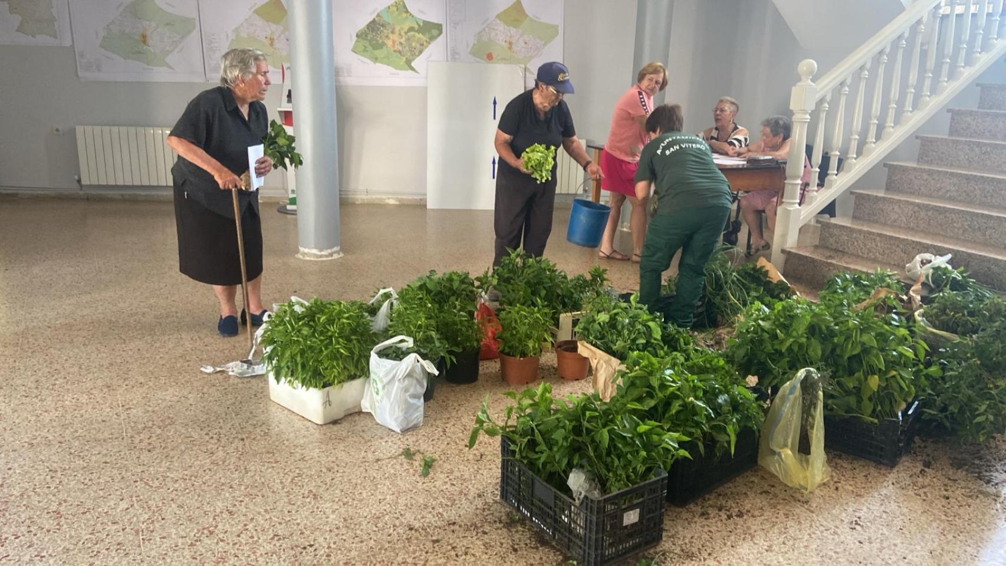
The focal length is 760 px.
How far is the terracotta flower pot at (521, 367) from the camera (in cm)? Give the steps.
Endpoints: (500, 369), (539, 369)
True size ≈ 19.3 cm
Apparent size = 539 − 500 = 39 px
Distance from the camera = focal length × true size ÷ apparent size = 760 × 19.3 ÷ 39 = 376.1 cm
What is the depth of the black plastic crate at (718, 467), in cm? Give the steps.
Endpoints: (666, 491), (758, 438)
True size ≈ 39.8 cm
Apparent size = √((758 − 666)² + (491 − 438)²) = 106 px
Distance from the camera = focal length × true size ÷ apparent size = 760 × 39.8 ÷ 106 = 285.4 cm
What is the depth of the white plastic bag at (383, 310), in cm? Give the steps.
Endpoints: (390, 287), (375, 332)
True size ≈ 23.3 cm
Apparent size = √((390 − 375)² + (332 − 287)²) = 47 px
Distance from the camera = focal length × true size ÷ apparent size = 760 × 23.3 ÷ 47 = 376.8 cm
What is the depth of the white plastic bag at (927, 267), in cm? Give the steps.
Endpoints: (905, 272), (951, 254)
True size ≈ 29.3 cm
Apparent size = √((951 − 905)² + (272 − 254)²) = 49 px
Distance from the camera = focal length × true size ÷ apparent size = 760 × 29.3 ÷ 49 = 454.4 cm
